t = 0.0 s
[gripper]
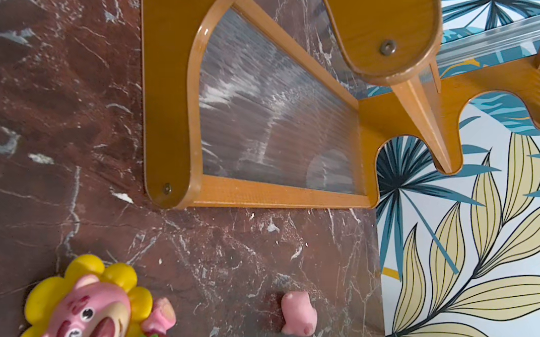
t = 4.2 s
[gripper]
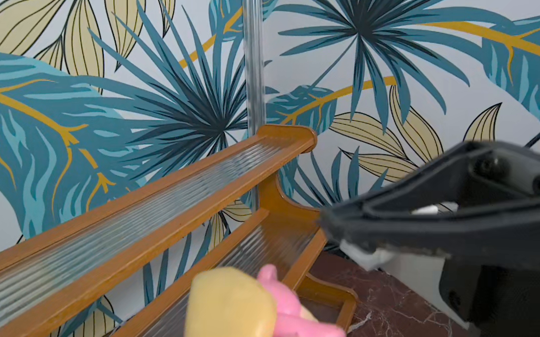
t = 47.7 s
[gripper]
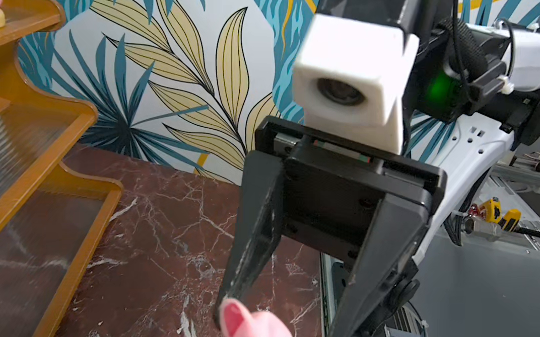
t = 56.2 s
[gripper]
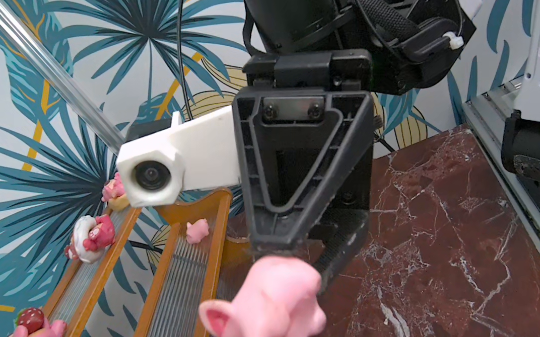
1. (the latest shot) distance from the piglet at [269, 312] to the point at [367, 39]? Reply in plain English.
Somewhere around 20.2 cm.
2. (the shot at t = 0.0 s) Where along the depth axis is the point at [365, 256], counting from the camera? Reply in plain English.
64.6 cm from the camera.
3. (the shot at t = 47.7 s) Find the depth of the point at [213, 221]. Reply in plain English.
Close to 63.9 cm.
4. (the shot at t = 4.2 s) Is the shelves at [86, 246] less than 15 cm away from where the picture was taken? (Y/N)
N
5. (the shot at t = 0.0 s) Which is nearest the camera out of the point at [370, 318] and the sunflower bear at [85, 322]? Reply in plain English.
The sunflower bear at [85, 322], it seems.
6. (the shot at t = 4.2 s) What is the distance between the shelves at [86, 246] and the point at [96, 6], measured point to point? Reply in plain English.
Around 41.9 cm.
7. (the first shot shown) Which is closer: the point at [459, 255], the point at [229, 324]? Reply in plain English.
The point at [229, 324] is in front.
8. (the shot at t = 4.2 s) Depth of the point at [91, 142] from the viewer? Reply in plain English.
Approximately 54.3 cm.
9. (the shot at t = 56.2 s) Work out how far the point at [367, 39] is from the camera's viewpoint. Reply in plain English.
I'd say 23.9 cm.
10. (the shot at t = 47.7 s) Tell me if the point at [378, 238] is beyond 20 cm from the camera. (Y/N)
N
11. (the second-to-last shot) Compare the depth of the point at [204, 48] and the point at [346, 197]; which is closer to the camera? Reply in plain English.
The point at [346, 197] is the nearer one.
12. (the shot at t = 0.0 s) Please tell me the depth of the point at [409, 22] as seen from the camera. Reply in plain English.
I'd say 14.3 cm.
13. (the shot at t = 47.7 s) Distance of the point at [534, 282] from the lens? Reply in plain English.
Approximately 70.2 cm.
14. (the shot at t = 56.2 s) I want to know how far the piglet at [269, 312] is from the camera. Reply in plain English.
About 9.1 cm from the camera.
